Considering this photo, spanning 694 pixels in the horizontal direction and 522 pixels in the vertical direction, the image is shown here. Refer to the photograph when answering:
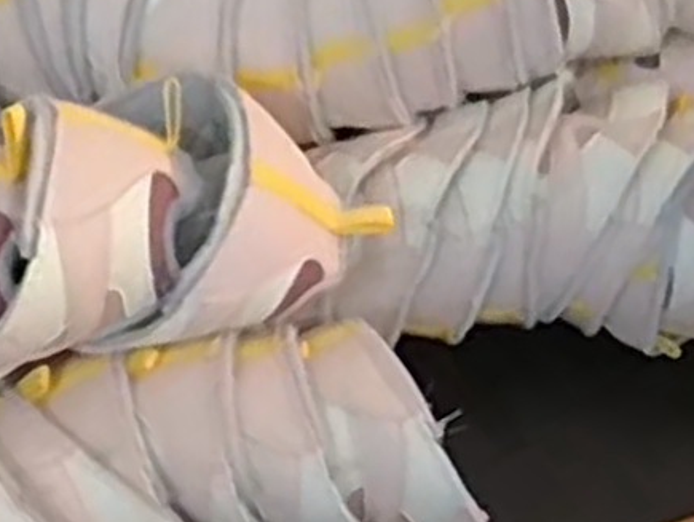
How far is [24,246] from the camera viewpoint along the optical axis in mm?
391

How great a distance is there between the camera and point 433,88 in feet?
1.736

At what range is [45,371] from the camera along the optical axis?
44.0 cm

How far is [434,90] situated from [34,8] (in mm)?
173

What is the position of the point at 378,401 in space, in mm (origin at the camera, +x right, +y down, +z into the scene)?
(12, 52, 437)

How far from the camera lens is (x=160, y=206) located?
1.388 feet

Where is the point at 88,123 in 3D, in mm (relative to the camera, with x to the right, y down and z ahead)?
(-92, -48, 424)

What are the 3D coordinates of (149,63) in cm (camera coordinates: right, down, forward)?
(-8.3, -8.2, 50.1)

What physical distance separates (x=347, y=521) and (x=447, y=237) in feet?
0.454

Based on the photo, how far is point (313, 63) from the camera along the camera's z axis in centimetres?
49.8

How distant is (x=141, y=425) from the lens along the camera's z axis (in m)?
0.430

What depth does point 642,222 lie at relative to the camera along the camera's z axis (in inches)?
20.87

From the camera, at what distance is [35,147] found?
41.1 cm

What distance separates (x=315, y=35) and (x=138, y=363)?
0.154 m

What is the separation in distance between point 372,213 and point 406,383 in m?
0.066

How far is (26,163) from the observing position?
40.8 cm

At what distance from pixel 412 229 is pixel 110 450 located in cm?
16.1

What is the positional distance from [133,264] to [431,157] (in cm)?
15.7
